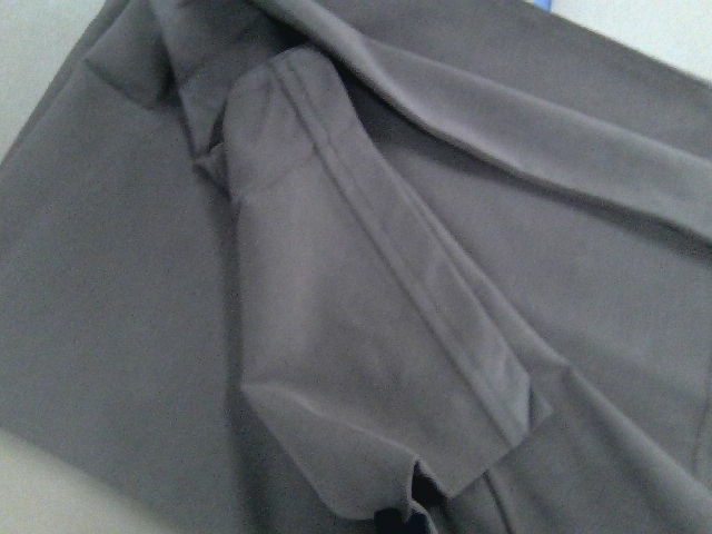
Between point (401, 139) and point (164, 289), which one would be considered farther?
point (401, 139)

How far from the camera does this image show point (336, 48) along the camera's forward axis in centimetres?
22.4

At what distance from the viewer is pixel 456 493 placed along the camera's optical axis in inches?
7.35

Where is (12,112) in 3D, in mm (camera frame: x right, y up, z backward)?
(-144, 64, -215)

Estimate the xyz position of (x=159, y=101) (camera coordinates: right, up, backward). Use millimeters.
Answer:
(-85, 70, -220)

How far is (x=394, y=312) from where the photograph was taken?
0.667ft

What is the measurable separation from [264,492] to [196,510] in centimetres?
2.4

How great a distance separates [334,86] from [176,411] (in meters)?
0.148

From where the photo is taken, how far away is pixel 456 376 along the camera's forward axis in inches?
7.82

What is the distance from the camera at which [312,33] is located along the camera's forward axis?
221mm

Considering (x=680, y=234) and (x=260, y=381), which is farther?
(x=680, y=234)

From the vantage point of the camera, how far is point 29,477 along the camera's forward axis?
7.16 inches

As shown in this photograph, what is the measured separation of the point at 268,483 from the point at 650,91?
243mm

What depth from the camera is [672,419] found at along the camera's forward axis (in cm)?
20.7

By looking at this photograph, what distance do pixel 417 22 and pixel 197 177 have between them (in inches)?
4.94

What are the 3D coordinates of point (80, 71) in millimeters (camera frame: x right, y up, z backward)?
(-118, 82, -218)

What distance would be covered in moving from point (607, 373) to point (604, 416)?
0.018m

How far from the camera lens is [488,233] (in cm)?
21.9

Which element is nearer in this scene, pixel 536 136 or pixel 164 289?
pixel 164 289

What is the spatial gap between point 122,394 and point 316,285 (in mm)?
82

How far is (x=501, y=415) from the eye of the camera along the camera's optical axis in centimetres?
19.6
